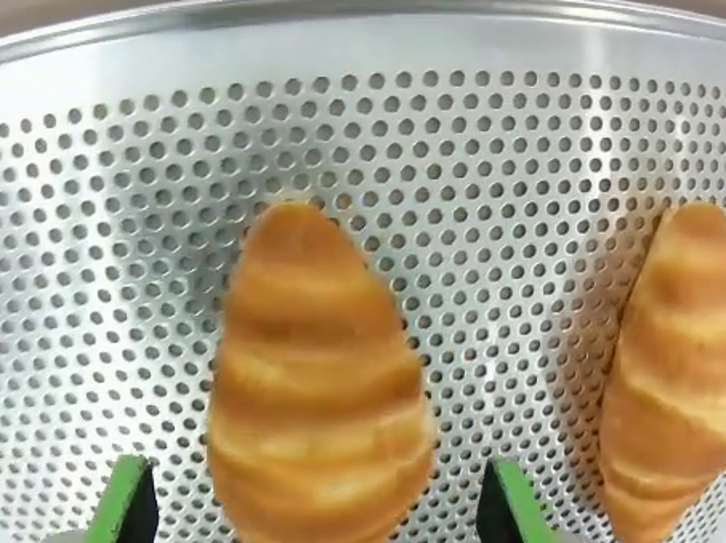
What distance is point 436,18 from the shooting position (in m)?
0.161

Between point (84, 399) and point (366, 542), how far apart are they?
0.341ft

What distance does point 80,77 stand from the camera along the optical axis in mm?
148

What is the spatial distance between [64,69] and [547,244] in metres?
0.161

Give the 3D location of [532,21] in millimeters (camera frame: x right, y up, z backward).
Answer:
(54, 78, -165)

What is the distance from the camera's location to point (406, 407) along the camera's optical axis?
156 millimetres

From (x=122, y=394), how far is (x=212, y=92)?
10.2cm

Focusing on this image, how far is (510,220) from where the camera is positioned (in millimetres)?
183

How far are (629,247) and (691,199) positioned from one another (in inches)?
1.31

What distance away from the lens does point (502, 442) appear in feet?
0.686

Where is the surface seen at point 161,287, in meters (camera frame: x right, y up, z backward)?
(-0.062, -0.005, -0.171)

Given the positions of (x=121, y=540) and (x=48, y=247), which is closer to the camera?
(x=121, y=540)

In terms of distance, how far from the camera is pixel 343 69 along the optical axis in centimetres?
16.1

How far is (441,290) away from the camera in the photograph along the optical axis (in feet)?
0.612

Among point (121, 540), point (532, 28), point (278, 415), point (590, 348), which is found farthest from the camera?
point (590, 348)

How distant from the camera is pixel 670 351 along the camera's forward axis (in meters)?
0.171

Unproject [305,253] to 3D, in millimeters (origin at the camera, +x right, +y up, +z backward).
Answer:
(-15, 5, -149)

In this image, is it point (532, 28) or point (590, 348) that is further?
point (590, 348)

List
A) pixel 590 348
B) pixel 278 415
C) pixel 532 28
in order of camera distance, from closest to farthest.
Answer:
pixel 278 415, pixel 532 28, pixel 590 348

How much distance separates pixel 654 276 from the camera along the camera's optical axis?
0.178 meters

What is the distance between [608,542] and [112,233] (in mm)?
250
